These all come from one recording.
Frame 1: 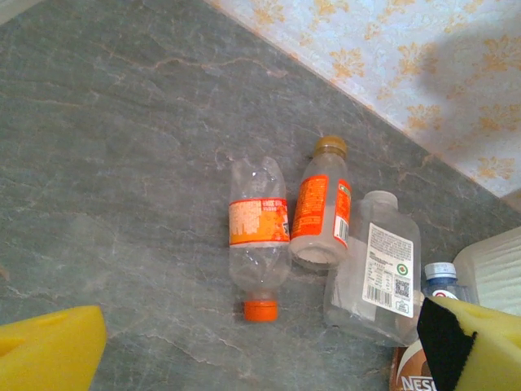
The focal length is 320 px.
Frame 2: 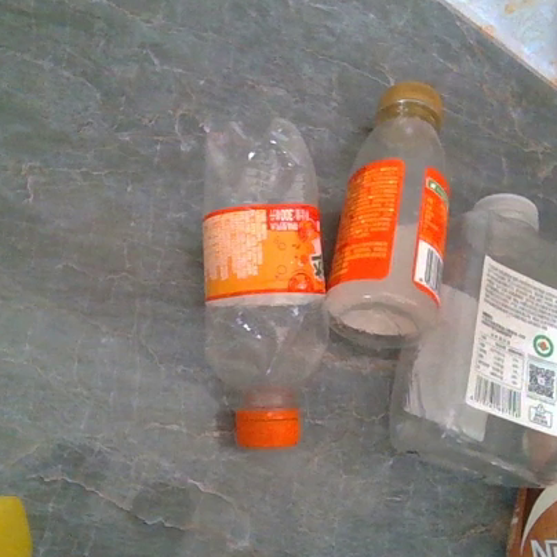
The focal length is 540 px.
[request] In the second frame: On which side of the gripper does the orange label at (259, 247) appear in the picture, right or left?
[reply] left
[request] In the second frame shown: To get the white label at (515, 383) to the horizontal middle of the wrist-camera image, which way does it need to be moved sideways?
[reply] left
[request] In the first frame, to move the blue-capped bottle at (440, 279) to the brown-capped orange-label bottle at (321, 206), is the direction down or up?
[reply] up
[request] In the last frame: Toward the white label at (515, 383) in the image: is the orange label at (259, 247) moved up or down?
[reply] down
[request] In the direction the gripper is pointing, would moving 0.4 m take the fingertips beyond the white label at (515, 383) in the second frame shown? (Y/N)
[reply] Y
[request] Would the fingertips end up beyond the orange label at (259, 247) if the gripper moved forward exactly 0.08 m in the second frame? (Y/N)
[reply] N
